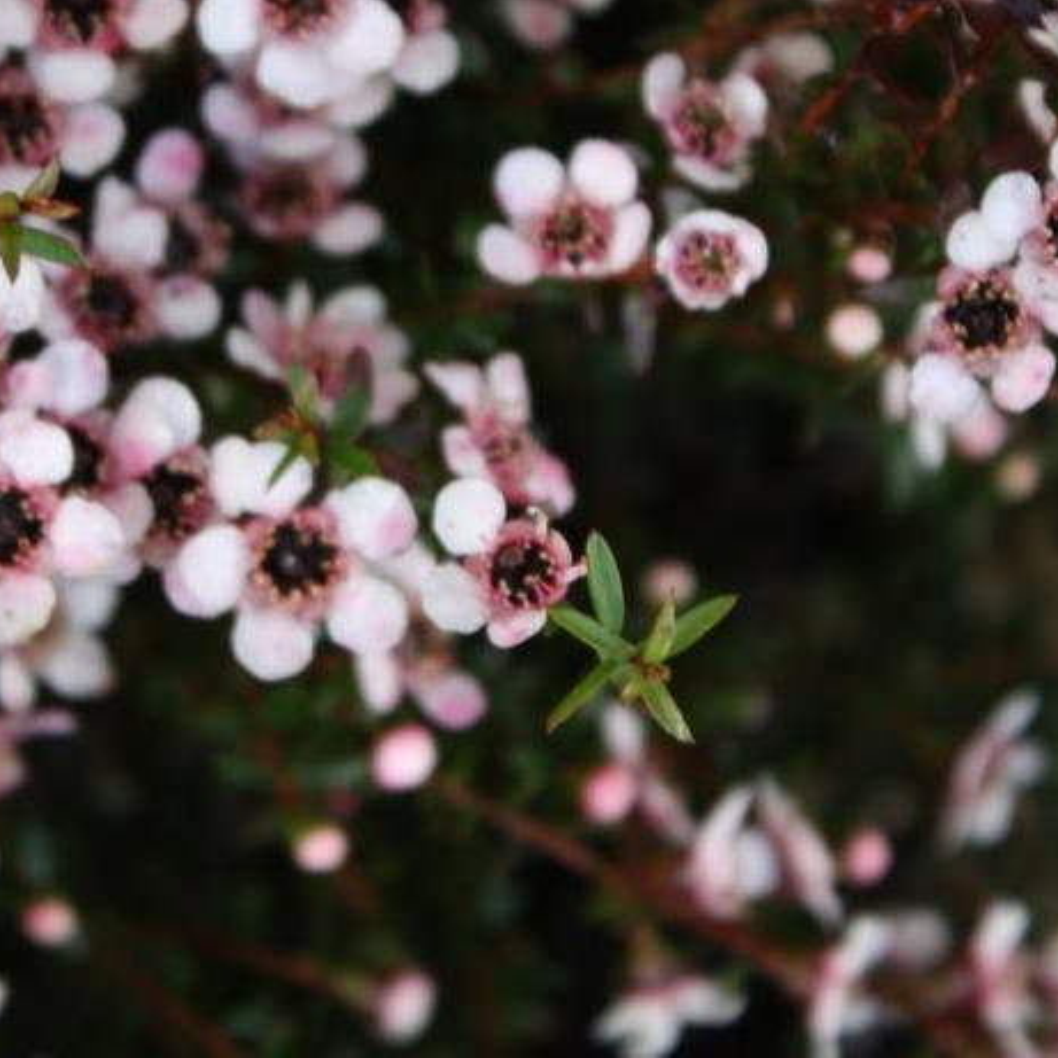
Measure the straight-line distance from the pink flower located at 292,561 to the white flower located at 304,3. That's roughly 3.5 cm.
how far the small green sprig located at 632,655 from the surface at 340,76 About 4.5 cm.
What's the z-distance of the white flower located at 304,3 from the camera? Close to 22.7 cm.
